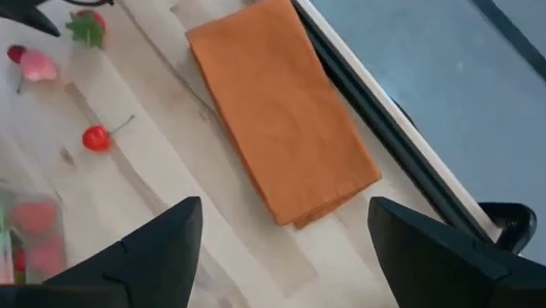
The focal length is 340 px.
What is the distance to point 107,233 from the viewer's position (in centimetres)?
33.1

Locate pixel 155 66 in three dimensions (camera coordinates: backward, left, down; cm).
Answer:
(-36.6, 12.9, -9.6)

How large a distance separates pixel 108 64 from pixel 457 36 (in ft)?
4.804

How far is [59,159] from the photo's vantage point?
339 mm

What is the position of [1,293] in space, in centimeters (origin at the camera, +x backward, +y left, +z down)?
(-3.3, 2.8, 1.4)

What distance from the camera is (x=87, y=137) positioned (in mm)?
327

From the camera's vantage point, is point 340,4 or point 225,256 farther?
point 340,4

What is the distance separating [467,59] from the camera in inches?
54.86

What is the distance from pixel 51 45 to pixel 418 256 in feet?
1.369

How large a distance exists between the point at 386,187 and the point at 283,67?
171 millimetres

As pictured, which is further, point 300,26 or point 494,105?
point 494,105

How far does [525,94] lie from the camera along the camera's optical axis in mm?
1394

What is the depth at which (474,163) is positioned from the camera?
130.8 centimetres

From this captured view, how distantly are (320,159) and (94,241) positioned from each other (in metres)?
0.242

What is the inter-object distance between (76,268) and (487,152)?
1.538m

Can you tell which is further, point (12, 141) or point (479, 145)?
point (479, 145)

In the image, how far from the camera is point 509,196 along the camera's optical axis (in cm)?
129.9

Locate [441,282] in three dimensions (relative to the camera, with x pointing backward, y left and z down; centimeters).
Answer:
(-7.4, -3.7, 2.8)

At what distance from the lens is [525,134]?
4.459 ft

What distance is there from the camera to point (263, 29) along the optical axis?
1.184 ft

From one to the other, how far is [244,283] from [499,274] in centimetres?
30.3
